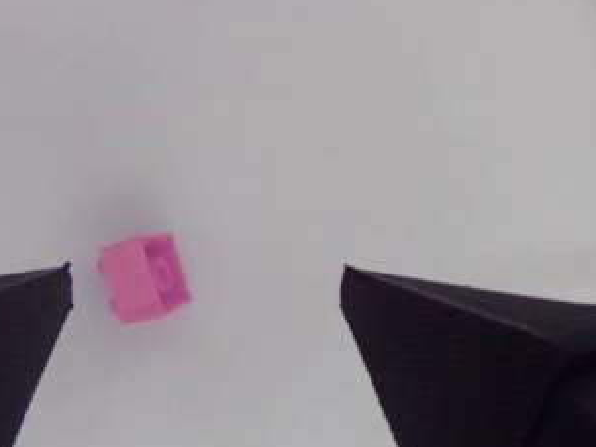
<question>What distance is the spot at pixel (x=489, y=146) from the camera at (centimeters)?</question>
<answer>29.8 cm</answer>
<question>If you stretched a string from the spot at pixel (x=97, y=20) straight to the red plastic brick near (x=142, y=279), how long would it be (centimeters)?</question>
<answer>13.6 cm</answer>
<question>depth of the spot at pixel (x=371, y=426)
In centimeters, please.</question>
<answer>22.7 cm</answer>
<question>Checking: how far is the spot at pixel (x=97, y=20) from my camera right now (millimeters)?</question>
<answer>192 mm</answer>
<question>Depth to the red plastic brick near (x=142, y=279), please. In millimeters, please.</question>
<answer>156 mm</answer>
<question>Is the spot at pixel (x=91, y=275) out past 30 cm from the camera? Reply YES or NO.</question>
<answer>NO</answer>
